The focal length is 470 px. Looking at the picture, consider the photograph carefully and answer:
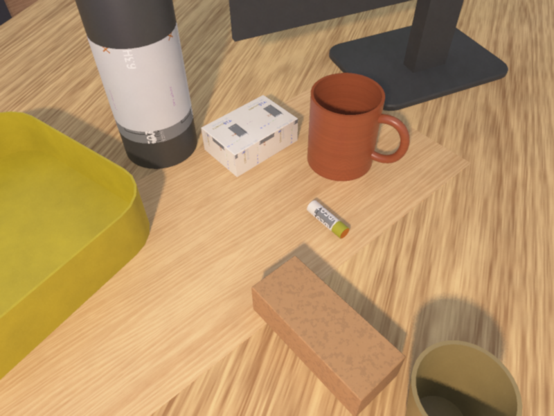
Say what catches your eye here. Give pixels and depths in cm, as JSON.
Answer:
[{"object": "mug", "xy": [348, 135], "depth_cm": 48.8}, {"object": "box", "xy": [250, 134], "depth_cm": 53.9}, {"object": "monitor", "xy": [386, 48], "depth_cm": 70.6}, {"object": "battery", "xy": [327, 219], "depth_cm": 48.5}]

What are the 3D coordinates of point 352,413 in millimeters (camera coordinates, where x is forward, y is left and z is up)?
(367, -59, -160)

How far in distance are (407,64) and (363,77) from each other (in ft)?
0.623

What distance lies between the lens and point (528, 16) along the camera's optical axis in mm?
787

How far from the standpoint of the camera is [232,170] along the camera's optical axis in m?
0.544

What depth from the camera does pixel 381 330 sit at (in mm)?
418

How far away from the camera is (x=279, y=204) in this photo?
51.6 cm

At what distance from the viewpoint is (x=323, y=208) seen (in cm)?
49.4

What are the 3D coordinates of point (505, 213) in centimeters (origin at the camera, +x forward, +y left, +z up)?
(50.6, -24.6, -0.6)

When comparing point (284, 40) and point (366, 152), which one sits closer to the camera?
point (366, 152)

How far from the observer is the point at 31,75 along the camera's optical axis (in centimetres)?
68.6

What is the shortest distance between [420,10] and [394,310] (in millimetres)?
400

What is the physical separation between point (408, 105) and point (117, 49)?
374 millimetres

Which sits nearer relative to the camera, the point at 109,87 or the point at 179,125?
the point at 109,87

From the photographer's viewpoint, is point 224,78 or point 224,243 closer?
point 224,243

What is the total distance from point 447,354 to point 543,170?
32.0cm

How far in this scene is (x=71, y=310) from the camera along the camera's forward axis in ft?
1.403

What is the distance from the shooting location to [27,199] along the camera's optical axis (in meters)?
0.521
